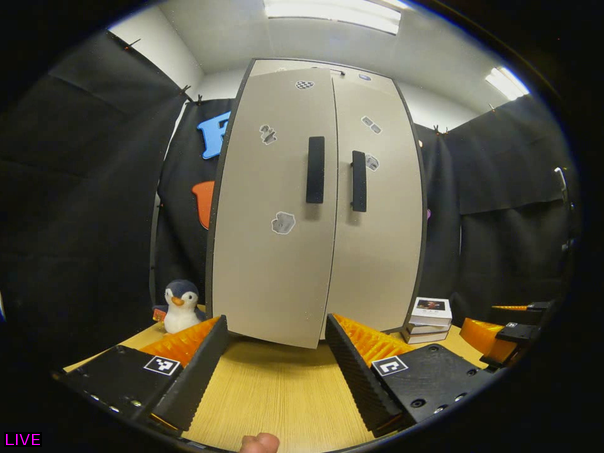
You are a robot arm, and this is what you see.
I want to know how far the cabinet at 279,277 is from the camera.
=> 40.6 cm from the camera.
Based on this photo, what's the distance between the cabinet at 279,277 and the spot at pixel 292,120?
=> I'd say 43.5 cm.
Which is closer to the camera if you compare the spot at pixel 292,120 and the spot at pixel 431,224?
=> The spot at pixel 292,120 is in front.
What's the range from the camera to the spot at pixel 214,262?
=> Approximately 43.6 cm.
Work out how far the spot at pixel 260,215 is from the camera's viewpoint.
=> Roughly 43.3 cm from the viewpoint.
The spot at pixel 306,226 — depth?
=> Looks like 41.4 cm.
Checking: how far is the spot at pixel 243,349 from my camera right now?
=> Looks like 51.2 cm.
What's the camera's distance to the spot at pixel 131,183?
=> It's roughly 76.7 cm from the lens.
